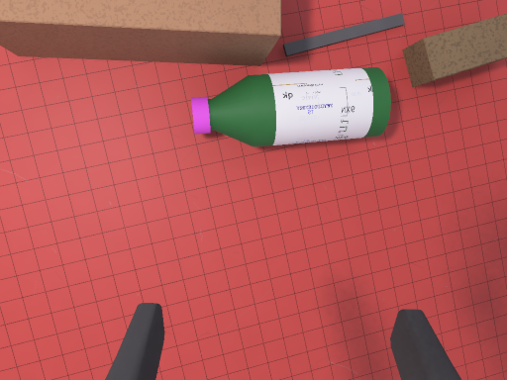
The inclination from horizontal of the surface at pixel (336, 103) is 4 degrees.
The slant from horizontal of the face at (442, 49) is 0 degrees.
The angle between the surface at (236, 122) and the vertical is 52 degrees.
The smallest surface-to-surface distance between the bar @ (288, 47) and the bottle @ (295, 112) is 1.0 in.
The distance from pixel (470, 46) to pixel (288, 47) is 6.3 in.
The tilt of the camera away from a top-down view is 9 degrees.
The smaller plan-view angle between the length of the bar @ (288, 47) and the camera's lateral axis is 16 degrees.
